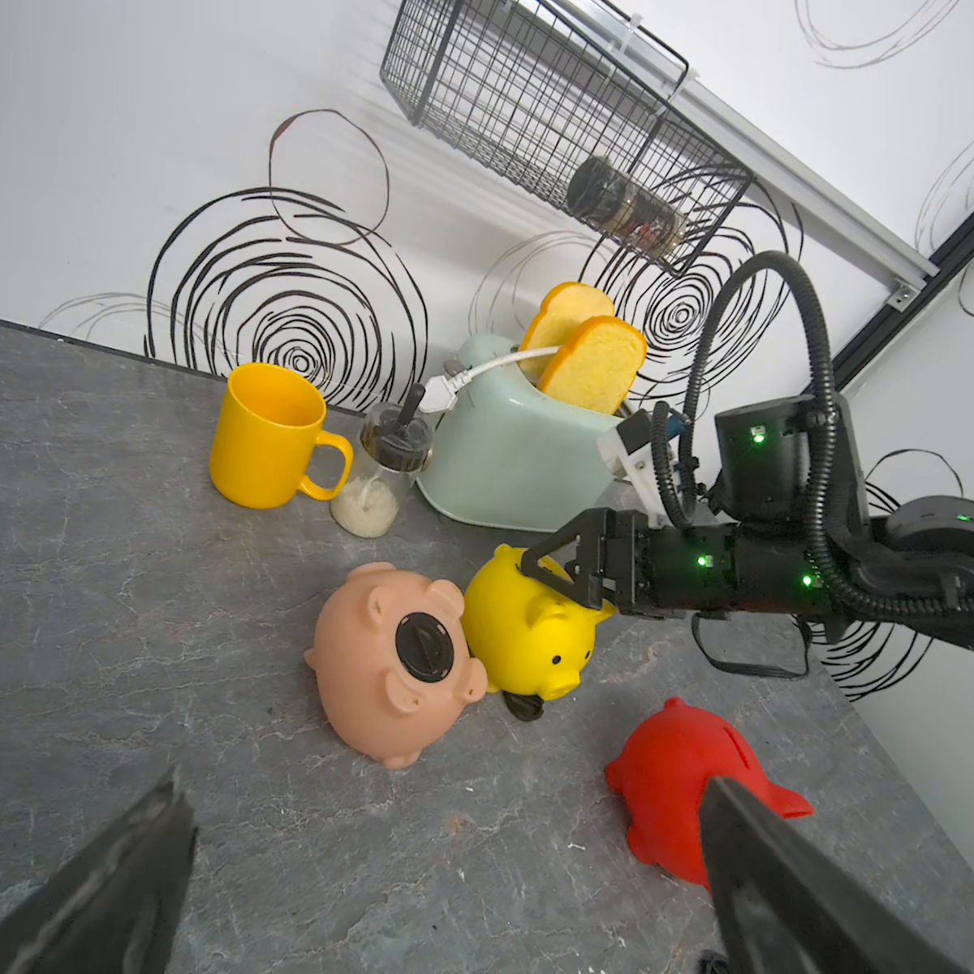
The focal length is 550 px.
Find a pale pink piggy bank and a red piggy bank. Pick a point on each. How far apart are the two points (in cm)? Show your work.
Pale pink piggy bank: at (391, 661), depth ≈ 33.2 cm
Red piggy bank: at (683, 748), depth ≈ 40.3 cm
Offset across the image ≈ 22.4 cm
Depth offset = 40.3 − 33.2 = 7.1 cm
Distance = √(offset across the image² + depth offset²) = √(22.4² + 7.1²) = 23.5 cm
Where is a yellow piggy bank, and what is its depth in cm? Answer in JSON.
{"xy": [526, 627], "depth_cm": 42.6}
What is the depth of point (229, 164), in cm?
51.4
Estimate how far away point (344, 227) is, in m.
0.575
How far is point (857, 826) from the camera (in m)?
0.560
